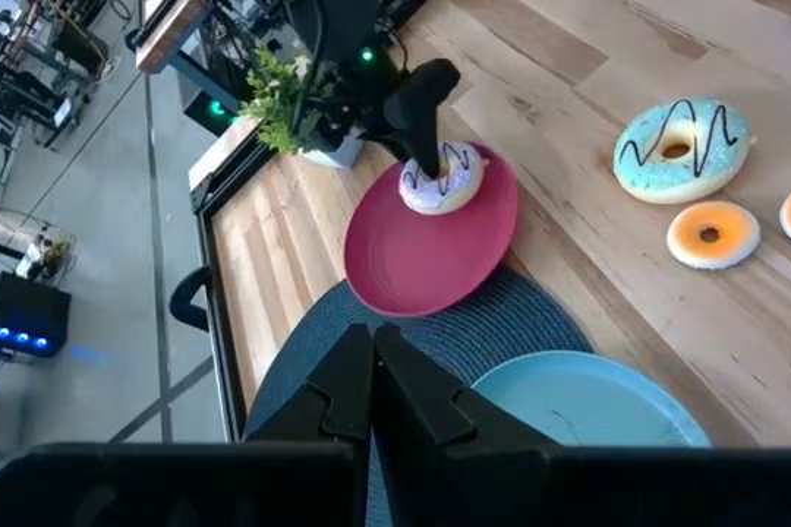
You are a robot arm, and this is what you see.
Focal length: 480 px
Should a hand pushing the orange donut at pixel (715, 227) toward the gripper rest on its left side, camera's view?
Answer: no
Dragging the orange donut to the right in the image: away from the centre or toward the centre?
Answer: away from the centre
